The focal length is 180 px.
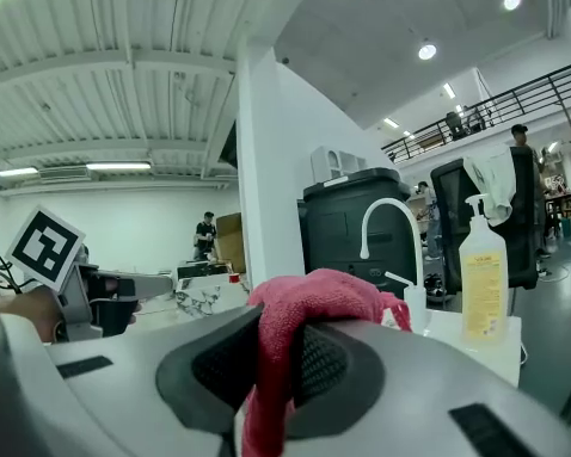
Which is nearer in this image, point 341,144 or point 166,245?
point 341,144

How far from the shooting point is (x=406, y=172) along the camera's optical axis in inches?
204.27

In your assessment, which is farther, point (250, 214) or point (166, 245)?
point (166, 245)

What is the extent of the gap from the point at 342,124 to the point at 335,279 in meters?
3.585

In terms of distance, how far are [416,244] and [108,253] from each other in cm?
486.4

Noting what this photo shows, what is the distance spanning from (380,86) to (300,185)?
4.837 meters

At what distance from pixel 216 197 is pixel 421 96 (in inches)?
251.38

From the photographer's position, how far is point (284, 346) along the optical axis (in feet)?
0.279

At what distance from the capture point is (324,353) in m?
0.071

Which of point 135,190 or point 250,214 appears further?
point 135,190

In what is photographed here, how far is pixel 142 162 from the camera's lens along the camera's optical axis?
2485mm

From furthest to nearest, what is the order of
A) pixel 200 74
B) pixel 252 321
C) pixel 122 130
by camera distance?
pixel 122 130, pixel 200 74, pixel 252 321

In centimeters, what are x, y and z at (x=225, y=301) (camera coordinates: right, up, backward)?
(-38.1, -47.3, -109.0)

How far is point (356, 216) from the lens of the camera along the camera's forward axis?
2.852 feet

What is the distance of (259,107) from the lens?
989mm

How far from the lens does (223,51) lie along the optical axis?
128.3cm

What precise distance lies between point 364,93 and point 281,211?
590.7 cm

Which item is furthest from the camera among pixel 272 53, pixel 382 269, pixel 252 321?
pixel 272 53

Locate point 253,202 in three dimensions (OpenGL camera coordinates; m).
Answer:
(-0.174, 0.145, -0.979)

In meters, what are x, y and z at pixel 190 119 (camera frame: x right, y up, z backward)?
(-1.392, 1.600, -2.190)

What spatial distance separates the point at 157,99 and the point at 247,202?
82.76 inches

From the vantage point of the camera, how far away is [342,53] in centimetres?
331.0

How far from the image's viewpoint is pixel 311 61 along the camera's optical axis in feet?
11.627
